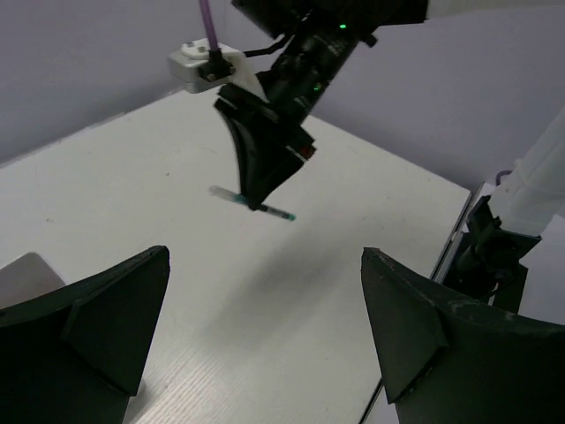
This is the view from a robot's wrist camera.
Say the depth of the point at (143,42). (Unit: cm)

That's 75.2 cm.

Which one is deeper in the image, the point at (427,41) or the point at (507,296)?

The farther one is the point at (427,41).

Can you tell how far the point at (512,276) is from the camera? (Unit: cm)

48.9 cm or so.

Distance, the point at (427,41) to the point at (507,296)? (Unit: cm)

Somewhere around 48.8 cm.

